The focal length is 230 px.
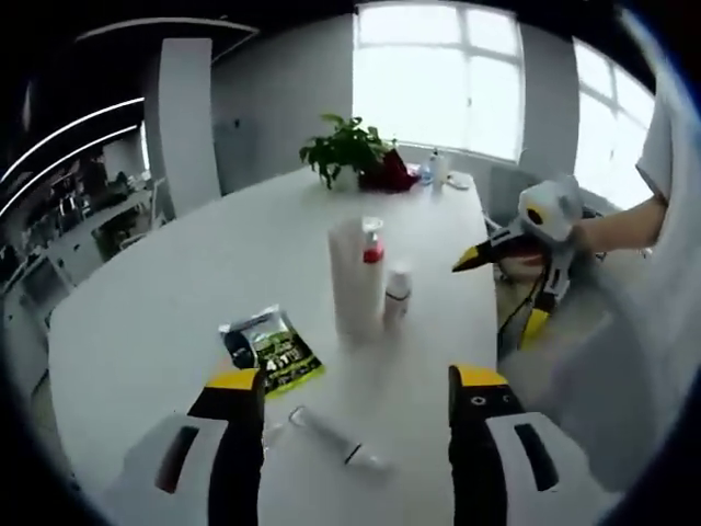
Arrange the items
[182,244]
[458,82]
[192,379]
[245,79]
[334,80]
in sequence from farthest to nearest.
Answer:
[245,79] → [334,80] → [458,82] → [182,244] → [192,379]

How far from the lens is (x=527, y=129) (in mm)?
1502

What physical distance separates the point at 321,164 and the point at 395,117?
1.669 metres

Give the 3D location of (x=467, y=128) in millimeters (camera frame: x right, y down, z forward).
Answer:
(1105, -1333, 1833)

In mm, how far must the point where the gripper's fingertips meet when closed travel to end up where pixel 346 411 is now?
178

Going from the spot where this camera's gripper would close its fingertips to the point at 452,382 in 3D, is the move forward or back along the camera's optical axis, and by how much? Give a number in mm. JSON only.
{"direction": "back", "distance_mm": 31}

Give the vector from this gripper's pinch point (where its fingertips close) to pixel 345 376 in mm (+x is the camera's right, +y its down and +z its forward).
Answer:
(-11, 103, 164)

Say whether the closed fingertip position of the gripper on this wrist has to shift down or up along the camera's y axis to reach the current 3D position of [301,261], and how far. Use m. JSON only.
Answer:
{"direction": "up", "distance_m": 0.055}

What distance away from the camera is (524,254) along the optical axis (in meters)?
0.268

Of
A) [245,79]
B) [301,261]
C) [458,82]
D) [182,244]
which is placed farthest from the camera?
[245,79]

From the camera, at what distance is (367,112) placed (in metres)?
2.120

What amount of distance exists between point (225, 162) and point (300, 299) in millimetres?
3542

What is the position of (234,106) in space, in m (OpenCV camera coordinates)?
(-1.710, -2.210, 2.404)

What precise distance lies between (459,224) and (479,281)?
325 mm

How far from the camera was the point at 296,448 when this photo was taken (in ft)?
0.646

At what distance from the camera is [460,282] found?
462mm

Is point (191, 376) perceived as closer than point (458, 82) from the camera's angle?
Yes

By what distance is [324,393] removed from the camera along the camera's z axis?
0.264 metres

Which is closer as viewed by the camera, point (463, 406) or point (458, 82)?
point (463, 406)

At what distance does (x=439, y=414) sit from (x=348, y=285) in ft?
0.666

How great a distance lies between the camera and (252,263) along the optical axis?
0.514m

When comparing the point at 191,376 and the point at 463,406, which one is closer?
the point at 463,406

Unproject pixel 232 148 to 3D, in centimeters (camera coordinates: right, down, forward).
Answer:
(-181.1, -168.6, 277.1)

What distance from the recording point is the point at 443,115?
185.9cm

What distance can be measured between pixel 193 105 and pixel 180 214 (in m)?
1.319

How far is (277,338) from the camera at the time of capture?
1.101 ft

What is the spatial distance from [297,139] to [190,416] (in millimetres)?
2954
